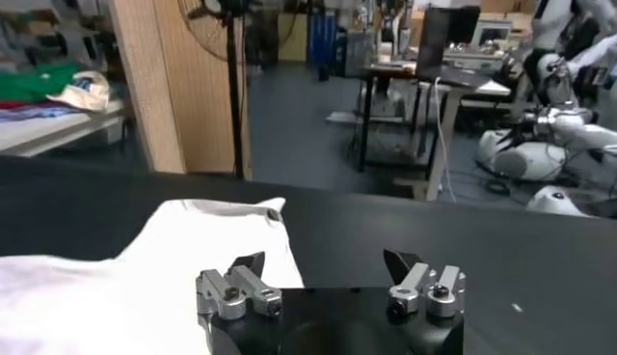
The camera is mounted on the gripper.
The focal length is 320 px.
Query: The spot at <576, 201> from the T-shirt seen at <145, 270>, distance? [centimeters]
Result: That's roughly 187.2 cm.
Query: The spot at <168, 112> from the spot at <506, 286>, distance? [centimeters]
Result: That's roughly 133.4 cm.
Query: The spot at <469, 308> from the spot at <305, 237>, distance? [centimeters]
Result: That's roughly 19.2 cm.
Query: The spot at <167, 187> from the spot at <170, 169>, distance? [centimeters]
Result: That's roughly 86.7 cm.
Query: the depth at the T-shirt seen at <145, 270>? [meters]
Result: About 0.337 m from the camera.
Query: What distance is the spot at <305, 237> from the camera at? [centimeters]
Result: About 39.6 cm.
